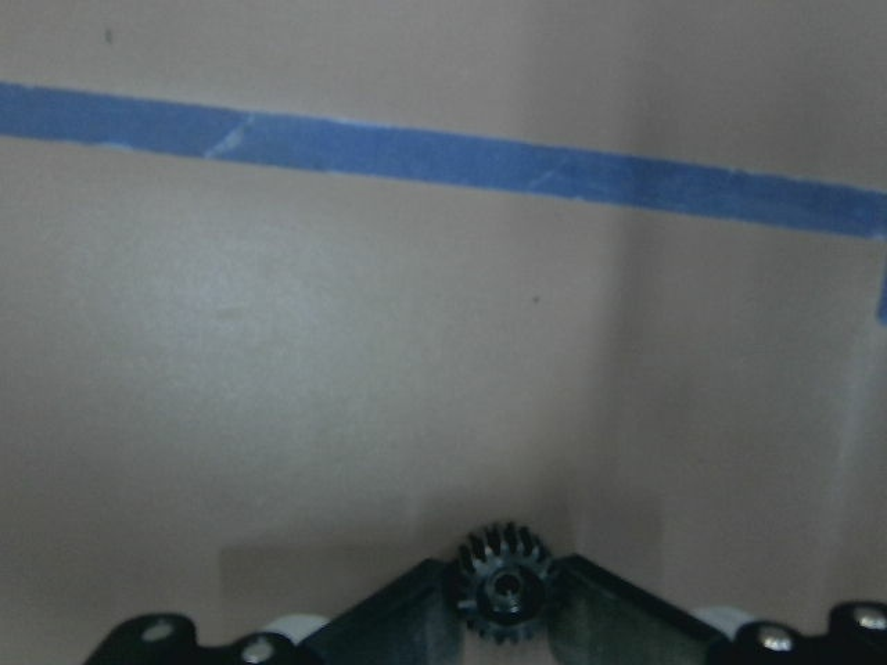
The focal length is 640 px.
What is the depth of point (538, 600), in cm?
12.8
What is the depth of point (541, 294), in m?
0.13
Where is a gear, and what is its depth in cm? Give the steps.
Location: (506, 575)
Opposite edges: (459, 583), (552, 583)
Size in the image = 552 - 459 = 93 px
Actual size ~ 1.9 cm
Depth = focal length * actual size / size in the image = 640 * 1.9 / 93 = 13.1 cm
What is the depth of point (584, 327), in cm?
13.2
